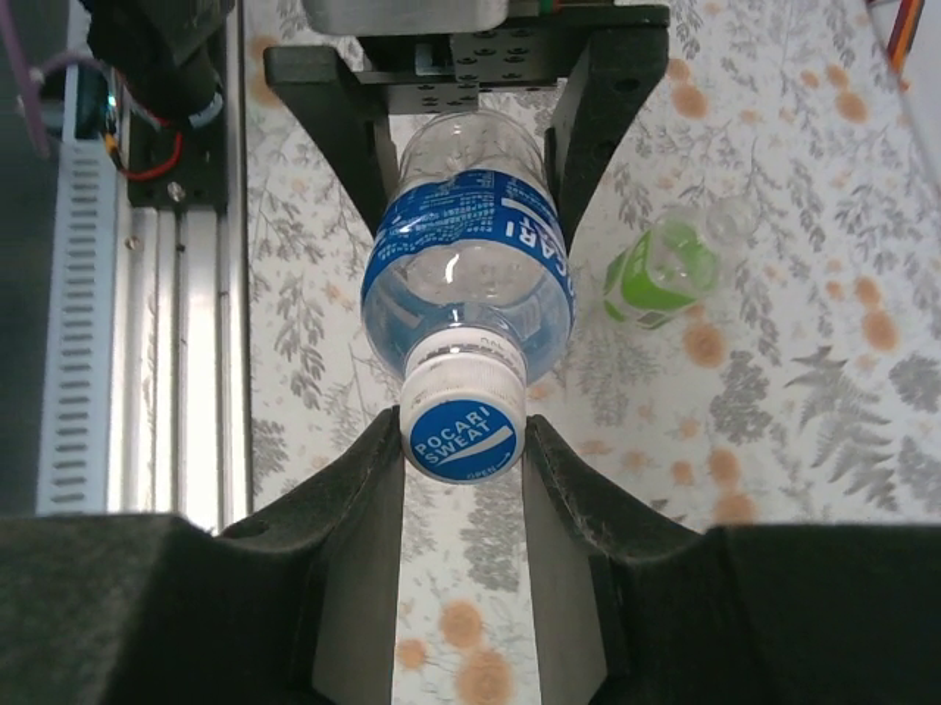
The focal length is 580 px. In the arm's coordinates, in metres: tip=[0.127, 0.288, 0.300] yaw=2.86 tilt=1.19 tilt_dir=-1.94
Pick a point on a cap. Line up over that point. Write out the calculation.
Cap: pixel (460, 426)
Going straight down, the gripper lands at: (466, 424)
Gap right in the image ≈ -0.006 m
Gap up in the image ≈ -0.004 m
Image right, in the arm's axes = (cos(yaw), sin(yaw)) = (cos(2.86), sin(2.86)) = (-0.961, 0.278)
Image up, in the arm's axes = (-sin(yaw), cos(yaw)) = (-0.278, -0.961)
Move = gap right × image right + gap up × image up = -0.006 × (-0.961, 0.278) + (-0.004) × (-0.278, -0.961) = (0.007, 0.002) m
New position = tip + move = (0.127, 0.288) + (0.007, 0.002) = (0.134, 0.290) m
Length of the move = √(0.007² + 0.002²) = 0.007 m
Lined up before moving (within 0.02 m)? 0.007 < 0.02, so yes
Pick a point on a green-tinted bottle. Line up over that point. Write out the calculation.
Green-tinted bottle: pixel (655, 270)
Going straight down, the gripper lands at: (466, 424)
Gap right in the image ≈ 0.171 m
Gap up in the image ≈ 0.150 m
Image right, in the arm's axes = (cos(yaw), sin(yaw)) = (cos(2.86), sin(2.86)) = (-0.961, 0.278)
Image up, in the arm's axes = (-sin(yaw), cos(yaw)) = (-0.278, -0.961)
Move = gap right × image right + gap up × image up = 0.171 × (-0.961, 0.278) + 0.150 × (-0.278, -0.961) = (-0.206, -0.097) m
New position = tip + move = (0.127, 0.288) + (-0.206, -0.097) = (-0.079, 0.191) m
Length of the move = √((-0.206)² + (-0.097)²) = 0.228 m
Lined up before moving (within 0.02 m)? 0.228 ≥ 0.02, so no
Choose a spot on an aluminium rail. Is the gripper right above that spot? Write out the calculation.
Aluminium rail: pixel (147, 369)
Going straight down, the gripper lands at: (466, 424)
Gap right in the image ≈ -0.173 m
Gap up in the image ≈ 0.083 m
Image right, in the arm's axes = (cos(yaw), sin(yaw)) = (cos(2.86), sin(2.86)) = (-0.961, 0.278)
Image up, in the arm's axes = (-sin(yaw), cos(yaw)) = (-0.278, -0.961)
Move = gap right × image right + gap up × image up = -0.173 × (-0.961, 0.278) + 0.083 × (-0.278, -0.961) = (0.143, -0.128) m
New position = tip + move = (0.127, 0.288) + (0.143, -0.128) = (0.270, 0.160) m
Length of the move = √(0.143² + (-0.128)²) = 0.192 m
Lined up (within 0.02 m)? 0.192 ≥ 0.02, so no
